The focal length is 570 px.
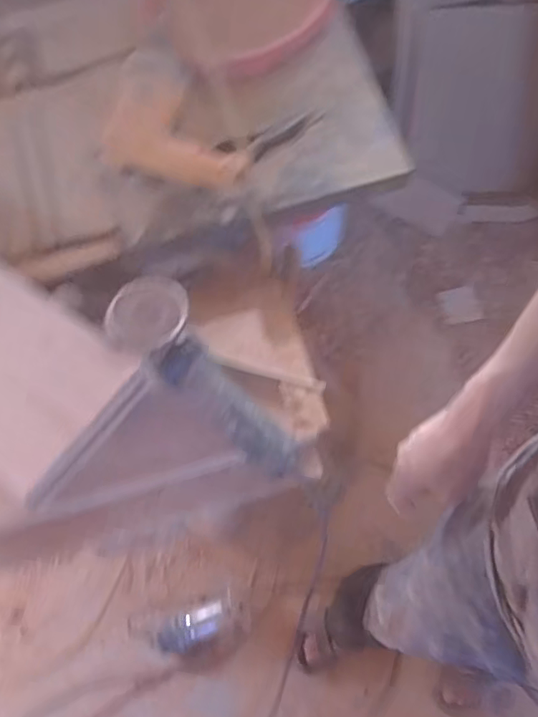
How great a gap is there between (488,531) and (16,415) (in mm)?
531

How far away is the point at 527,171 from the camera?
5.387ft

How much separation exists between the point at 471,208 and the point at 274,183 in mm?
1008

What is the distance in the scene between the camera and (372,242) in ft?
5.619

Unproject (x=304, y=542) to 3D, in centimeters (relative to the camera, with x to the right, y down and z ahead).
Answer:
(8.7, 44.5, 131.7)

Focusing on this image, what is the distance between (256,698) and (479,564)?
33.55 inches

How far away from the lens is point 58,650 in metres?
1.236

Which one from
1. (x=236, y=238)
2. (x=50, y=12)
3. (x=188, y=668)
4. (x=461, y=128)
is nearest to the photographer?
(x=236, y=238)

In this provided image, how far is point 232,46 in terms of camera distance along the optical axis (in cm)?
93.9

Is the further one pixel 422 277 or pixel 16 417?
pixel 422 277

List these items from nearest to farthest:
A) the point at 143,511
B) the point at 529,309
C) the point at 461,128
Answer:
the point at 529,309
the point at 143,511
the point at 461,128

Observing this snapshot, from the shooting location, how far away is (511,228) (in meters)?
1.672

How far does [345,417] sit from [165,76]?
805mm

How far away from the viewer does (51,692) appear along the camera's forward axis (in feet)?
3.928

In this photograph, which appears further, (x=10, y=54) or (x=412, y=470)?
(x=10, y=54)

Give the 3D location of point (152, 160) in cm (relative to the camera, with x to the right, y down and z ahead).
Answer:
(-15.0, -24.8, 84.7)

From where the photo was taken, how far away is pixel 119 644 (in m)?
1.223

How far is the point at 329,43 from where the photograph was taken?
0.974 m

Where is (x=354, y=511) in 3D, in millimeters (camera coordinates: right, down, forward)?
(213, 380, 1355)

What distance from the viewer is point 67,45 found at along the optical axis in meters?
1.064

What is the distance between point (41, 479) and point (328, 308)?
3.356 ft

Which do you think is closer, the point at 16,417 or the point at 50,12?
the point at 16,417

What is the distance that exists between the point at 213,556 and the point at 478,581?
867mm
